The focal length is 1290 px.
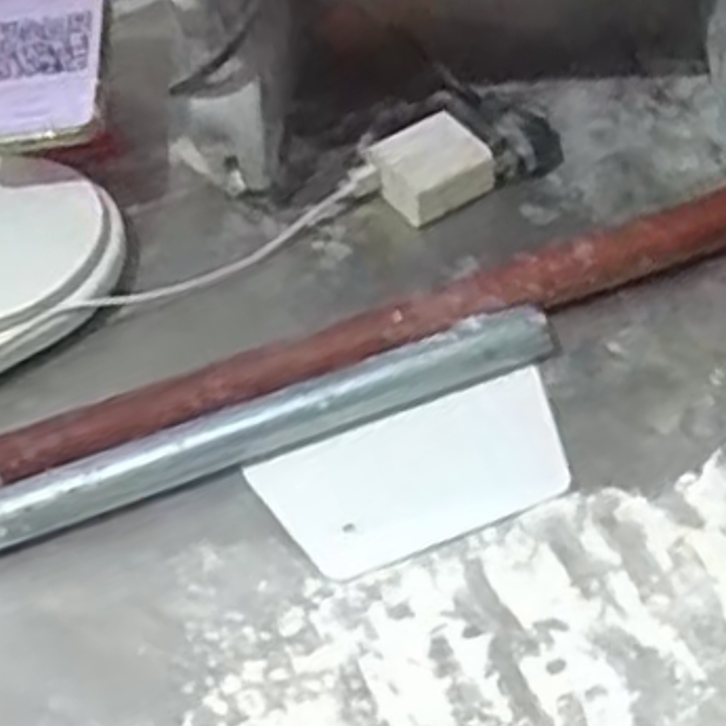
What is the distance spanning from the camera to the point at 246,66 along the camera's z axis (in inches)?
27.32

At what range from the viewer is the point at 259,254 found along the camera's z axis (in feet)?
2.363

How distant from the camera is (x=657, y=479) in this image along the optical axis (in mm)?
595

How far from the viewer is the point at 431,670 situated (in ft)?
1.786

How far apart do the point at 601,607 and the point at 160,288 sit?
30.3cm

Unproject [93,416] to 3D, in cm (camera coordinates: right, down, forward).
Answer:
(-12.8, 2.5, 62.3)

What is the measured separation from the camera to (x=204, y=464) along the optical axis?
616 millimetres

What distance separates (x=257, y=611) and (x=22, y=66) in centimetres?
35.8

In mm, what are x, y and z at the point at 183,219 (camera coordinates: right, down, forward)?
(-104, -84, 759)

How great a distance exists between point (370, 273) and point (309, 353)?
0.269 feet

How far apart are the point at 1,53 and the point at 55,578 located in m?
0.326

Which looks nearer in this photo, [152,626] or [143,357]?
[152,626]

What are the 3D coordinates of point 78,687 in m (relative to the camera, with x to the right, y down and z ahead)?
(-0.120, 0.137, 0.559)

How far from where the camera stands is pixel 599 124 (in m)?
0.761

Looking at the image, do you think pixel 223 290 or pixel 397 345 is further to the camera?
pixel 223 290

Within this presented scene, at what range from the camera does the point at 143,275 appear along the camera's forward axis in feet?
2.354

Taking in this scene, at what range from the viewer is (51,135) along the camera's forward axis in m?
0.691

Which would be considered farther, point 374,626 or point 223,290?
point 223,290

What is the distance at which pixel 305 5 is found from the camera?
712 millimetres

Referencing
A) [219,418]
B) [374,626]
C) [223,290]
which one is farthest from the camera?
[223,290]

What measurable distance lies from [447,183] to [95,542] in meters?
0.273

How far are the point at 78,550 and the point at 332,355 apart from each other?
0.149 metres

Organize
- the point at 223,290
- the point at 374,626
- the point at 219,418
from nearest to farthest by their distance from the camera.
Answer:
the point at 374,626 → the point at 219,418 → the point at 223,290
